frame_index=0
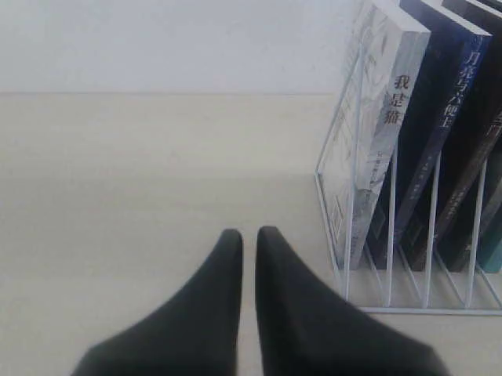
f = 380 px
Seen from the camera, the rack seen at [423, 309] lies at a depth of 32 cm.
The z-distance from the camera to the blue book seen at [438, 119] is 27 cm.
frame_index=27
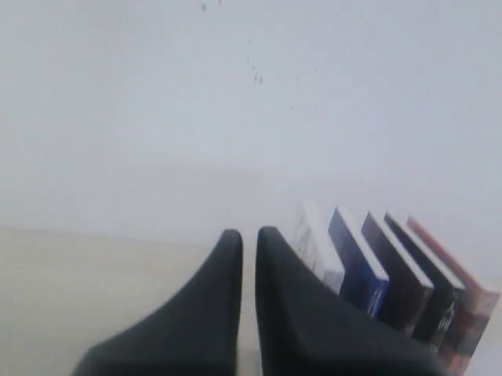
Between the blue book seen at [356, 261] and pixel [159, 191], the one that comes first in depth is the blue book seen at [356, 261].
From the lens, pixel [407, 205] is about 75 cm away.
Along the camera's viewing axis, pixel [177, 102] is 64 cm out.
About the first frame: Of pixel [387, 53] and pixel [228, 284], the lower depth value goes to pixel [228, 284].
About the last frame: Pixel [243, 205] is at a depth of 72 cm.
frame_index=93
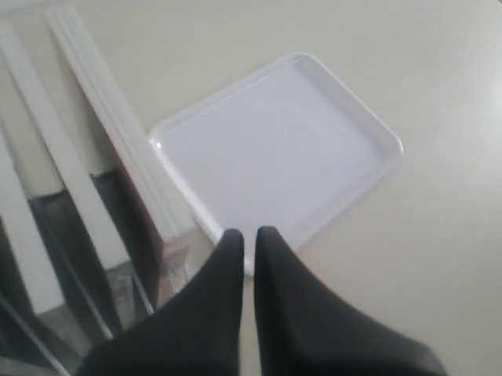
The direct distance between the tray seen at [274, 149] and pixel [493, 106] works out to 32 cm.
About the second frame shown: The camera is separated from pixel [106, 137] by 65 cm.
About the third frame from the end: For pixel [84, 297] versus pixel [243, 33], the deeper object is pixel [243, 33].
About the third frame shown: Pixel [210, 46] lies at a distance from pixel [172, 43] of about 5 cm.
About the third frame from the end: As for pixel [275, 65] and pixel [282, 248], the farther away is pixel [275, 65].
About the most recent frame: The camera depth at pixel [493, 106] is 53 cm.
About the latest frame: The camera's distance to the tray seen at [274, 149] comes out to 44 cm.
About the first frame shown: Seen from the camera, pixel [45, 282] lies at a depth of 33 cm.
